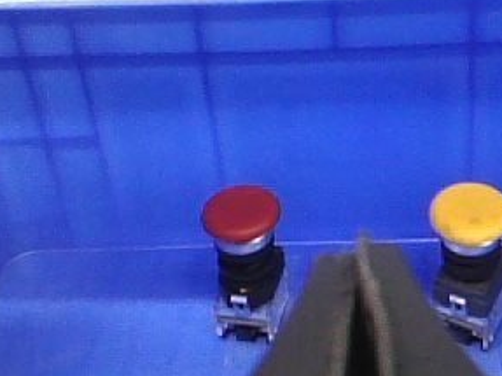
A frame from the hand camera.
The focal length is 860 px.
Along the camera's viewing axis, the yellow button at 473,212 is 16 in out.
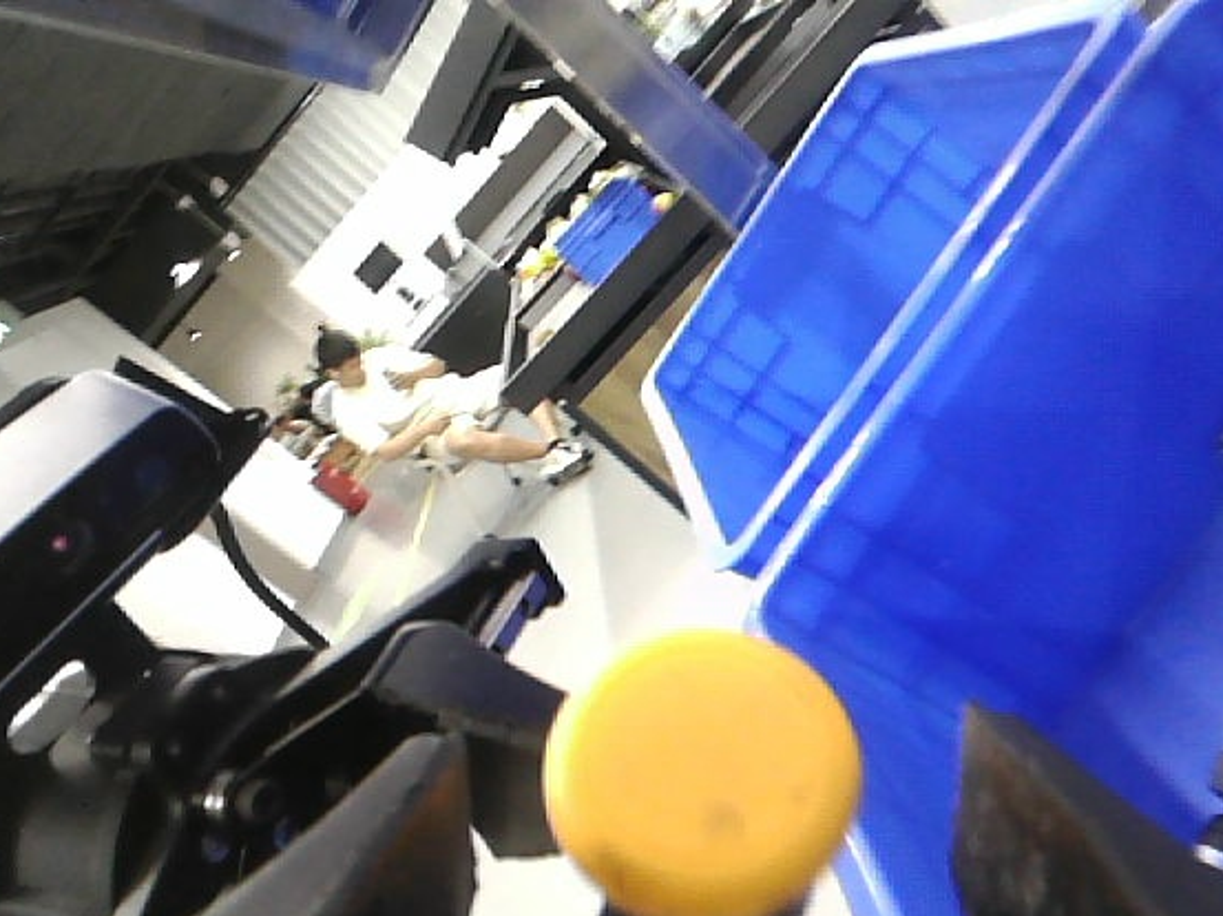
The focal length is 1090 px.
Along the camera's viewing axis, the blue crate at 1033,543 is 19 in out.
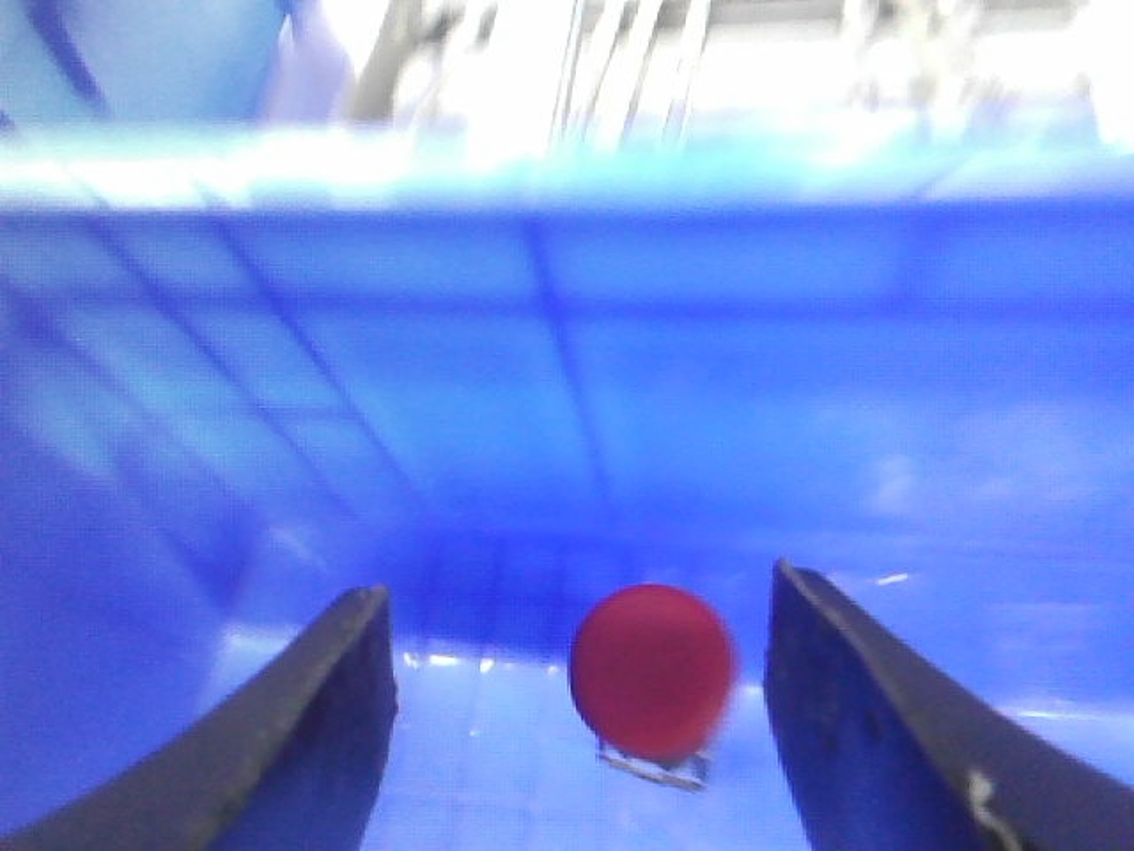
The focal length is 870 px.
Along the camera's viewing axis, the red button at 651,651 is 8 in out.
